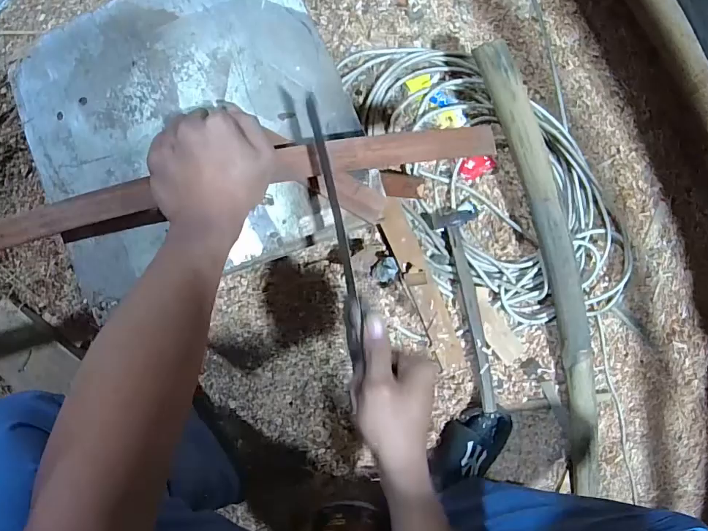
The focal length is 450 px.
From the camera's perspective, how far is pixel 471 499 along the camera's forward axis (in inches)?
21.41

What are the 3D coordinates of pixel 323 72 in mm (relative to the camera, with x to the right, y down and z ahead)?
(-24, -191, 417)

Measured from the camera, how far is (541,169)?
1.749ft

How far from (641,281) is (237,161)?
63.4cm

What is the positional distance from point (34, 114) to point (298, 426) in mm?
531

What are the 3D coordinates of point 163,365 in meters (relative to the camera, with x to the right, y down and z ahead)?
(-0.103, 0.054, 0.226)

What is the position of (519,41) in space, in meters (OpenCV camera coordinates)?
(0.267, -0.347, 0.606)

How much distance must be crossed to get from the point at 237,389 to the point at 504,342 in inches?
15.68

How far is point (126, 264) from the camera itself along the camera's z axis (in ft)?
1.263

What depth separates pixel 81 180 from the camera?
36.8 centimetres

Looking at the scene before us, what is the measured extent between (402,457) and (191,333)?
0.196 meters

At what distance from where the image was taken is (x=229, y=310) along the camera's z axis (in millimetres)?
602

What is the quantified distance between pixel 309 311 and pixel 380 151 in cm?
27.6

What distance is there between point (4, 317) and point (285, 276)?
0.445 m

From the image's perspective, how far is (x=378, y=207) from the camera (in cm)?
42.7

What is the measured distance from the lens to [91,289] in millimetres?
378

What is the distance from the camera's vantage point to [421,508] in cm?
32.9

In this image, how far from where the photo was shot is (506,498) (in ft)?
1.763
